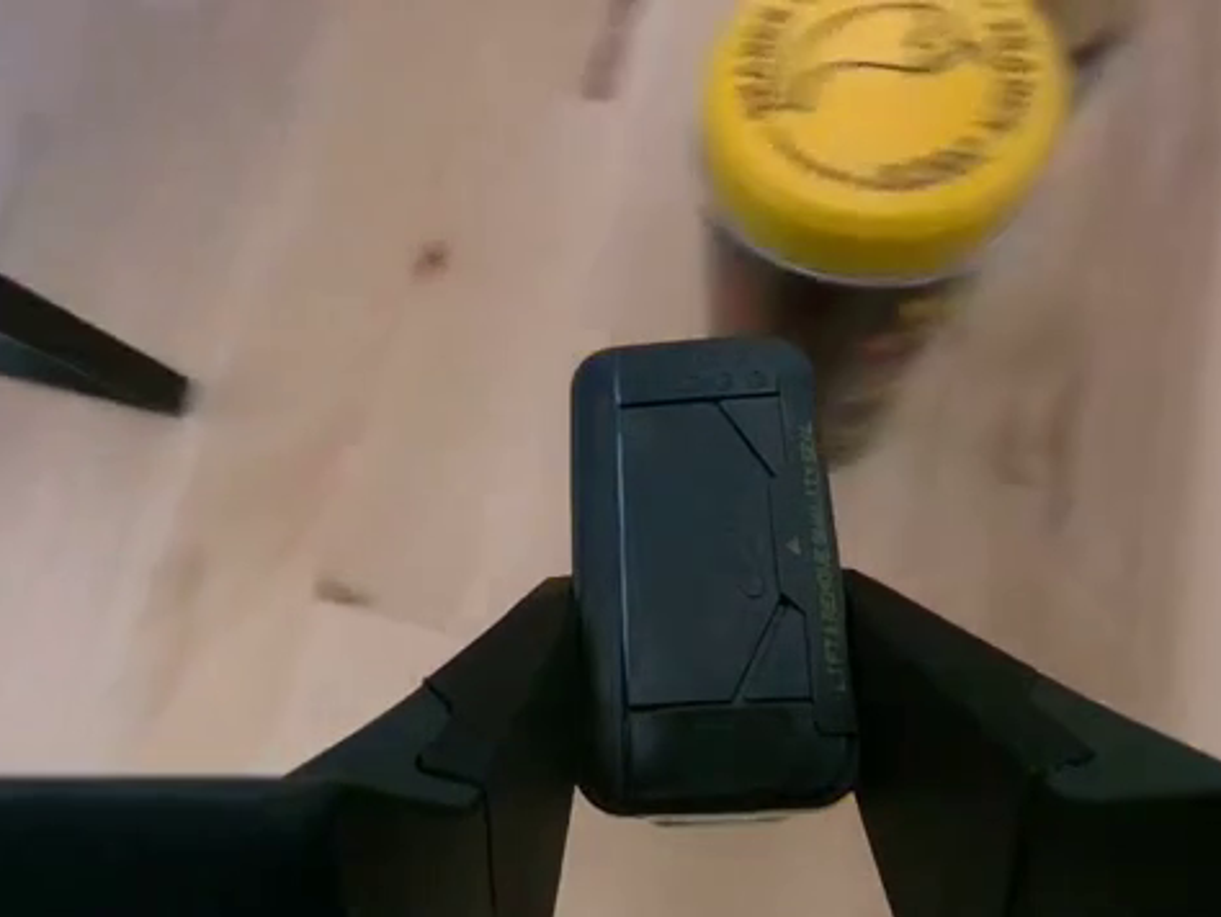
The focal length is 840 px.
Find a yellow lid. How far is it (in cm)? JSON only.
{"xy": [882, 112], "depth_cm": 10.8}
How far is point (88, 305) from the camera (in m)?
0.24
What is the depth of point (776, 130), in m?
0.11
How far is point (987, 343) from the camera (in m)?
0.21
